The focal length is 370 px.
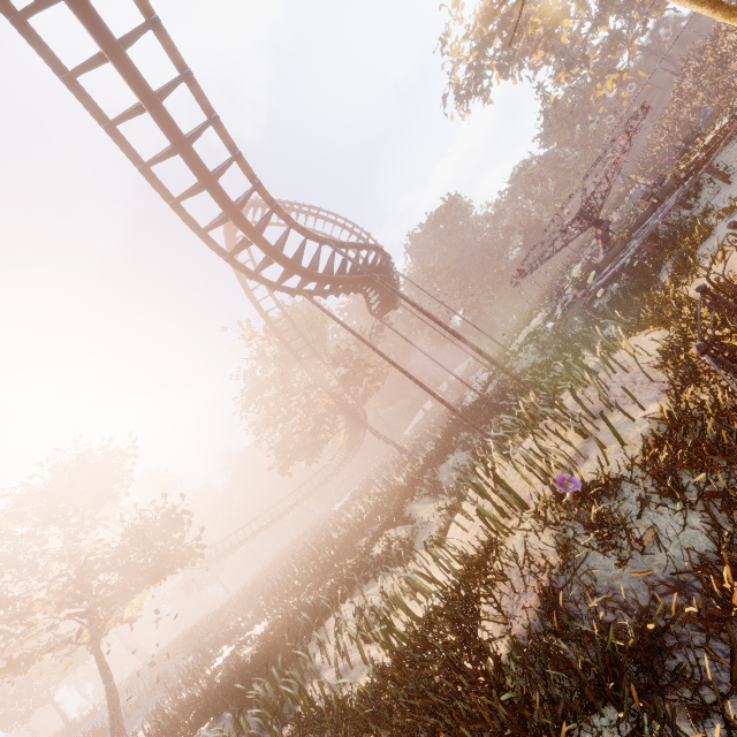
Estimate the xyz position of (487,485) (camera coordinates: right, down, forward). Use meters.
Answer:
(3.06, 3.00, 9.46)

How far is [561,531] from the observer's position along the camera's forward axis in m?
5.05

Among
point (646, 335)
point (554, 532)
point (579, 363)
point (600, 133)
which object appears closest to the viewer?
point (554, 532)

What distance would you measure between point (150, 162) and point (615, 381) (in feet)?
40.5

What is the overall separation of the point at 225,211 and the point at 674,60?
75.8m

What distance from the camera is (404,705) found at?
213 inches

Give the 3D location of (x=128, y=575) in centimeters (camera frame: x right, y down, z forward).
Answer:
(-1220, 1050, 1872)

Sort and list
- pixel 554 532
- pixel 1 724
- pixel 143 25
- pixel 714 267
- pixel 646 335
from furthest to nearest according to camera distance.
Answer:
pixel 1 724
pixel 646 335
pixel 714 267
pixel 143 25
pixel 554 532

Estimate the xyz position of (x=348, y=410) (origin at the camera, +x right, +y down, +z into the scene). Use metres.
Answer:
(-1.78, 3.72, 32.62)

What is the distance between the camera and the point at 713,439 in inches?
193

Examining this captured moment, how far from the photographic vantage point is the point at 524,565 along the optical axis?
5277mm

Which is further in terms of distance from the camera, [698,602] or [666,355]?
[666,355]

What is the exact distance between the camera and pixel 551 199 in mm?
70812

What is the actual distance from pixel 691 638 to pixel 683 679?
0.36 meters

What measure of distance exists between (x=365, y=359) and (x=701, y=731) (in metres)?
32.4

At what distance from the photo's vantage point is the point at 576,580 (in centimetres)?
442

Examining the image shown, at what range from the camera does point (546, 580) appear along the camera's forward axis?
4.86 meters

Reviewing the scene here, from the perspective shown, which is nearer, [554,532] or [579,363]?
[554,532]

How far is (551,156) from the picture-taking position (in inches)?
2621

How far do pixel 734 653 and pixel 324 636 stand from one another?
12.4 m

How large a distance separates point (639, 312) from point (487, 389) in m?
17.0

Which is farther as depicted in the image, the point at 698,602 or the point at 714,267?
the point at 714,267

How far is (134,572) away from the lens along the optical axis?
18.5m
